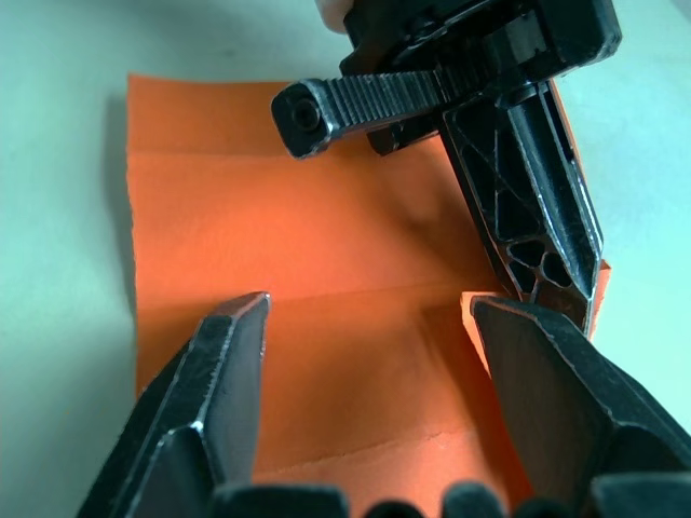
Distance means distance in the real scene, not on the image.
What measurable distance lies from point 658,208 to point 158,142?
0.194 m

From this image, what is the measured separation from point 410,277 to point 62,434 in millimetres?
90

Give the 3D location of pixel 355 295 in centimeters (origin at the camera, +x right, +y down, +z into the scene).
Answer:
(0.3, 1.0, 11.4)

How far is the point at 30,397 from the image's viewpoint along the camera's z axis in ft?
0.285

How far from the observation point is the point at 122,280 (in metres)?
0.100

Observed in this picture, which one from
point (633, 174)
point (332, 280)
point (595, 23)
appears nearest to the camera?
point (595, 23)

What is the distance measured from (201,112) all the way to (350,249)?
6.0 cm

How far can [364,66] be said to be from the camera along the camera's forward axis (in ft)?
0.353

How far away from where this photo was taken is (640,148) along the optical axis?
194mm

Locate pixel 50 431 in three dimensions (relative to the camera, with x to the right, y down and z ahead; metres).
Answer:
(-0.060, 0.036, 0.085)

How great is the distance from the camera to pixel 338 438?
0.096 meters

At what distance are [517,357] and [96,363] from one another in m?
0.089

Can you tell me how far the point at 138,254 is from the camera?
103 millimetres

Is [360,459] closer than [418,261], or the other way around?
[360,459]

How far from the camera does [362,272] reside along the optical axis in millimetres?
118

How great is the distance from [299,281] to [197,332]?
0.040m

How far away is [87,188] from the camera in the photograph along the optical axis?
108 mm

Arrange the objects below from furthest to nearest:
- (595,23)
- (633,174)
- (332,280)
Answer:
(633,174) > (332,280) > (595,23)

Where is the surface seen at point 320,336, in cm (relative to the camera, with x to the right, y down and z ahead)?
(-0.6, 1.9, 10.3)

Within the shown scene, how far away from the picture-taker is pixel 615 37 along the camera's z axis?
0.290 ft

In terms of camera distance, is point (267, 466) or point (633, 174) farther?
point (633, 174)

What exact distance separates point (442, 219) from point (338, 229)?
3.5 cm

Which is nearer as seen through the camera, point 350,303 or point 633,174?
point 350,303
